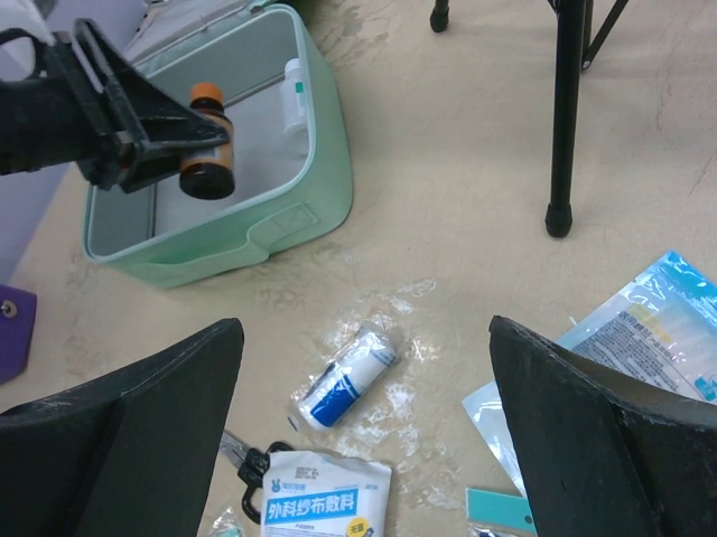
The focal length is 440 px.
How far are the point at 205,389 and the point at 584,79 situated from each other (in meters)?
0.387

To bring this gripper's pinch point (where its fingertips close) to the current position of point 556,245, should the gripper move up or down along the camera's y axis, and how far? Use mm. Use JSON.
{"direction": "up", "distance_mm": 40}

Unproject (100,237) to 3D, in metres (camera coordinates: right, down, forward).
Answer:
(-0.255, -0.036, 0.417)

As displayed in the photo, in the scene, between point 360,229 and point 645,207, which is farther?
point 360,229

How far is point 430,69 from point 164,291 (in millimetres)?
356

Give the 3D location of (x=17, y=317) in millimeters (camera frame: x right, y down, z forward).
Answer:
(-415, 49, 515)

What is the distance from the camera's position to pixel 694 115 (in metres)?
0.322

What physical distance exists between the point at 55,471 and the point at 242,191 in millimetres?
426

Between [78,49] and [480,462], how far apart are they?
1.359 feet

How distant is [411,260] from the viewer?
369 mm

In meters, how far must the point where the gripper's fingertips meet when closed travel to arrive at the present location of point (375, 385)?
0.207

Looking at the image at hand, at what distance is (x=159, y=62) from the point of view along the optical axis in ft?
1.524

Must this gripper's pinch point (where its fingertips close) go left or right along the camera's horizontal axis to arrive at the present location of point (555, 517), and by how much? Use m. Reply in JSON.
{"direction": "right", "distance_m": 0.044}

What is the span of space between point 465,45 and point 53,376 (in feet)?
1.850

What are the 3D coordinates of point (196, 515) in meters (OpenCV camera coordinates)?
(-0.044, 0.061, 0.111)

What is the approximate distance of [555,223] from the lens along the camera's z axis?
31.8 centimetres

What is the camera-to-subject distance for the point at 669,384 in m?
0.262

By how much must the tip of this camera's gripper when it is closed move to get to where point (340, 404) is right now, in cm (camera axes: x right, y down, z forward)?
(-1.9, 7.7, 17.4)

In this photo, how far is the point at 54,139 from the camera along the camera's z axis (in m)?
0.288

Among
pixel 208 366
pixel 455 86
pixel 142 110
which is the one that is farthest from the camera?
pixel 455 86

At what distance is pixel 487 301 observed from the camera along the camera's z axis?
13.13 inches

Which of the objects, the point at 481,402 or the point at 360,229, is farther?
the point at 360,229

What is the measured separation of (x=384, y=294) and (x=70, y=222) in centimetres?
46.7

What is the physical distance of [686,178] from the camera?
0.309m

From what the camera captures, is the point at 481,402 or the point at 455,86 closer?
the point at 481,402

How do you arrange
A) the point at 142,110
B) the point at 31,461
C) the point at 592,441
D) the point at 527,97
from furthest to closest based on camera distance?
the point at 527,97 > the point at 142,110 > the point at 592,441 > the point at 31,461

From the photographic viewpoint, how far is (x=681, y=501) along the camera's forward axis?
6.1 centimetres
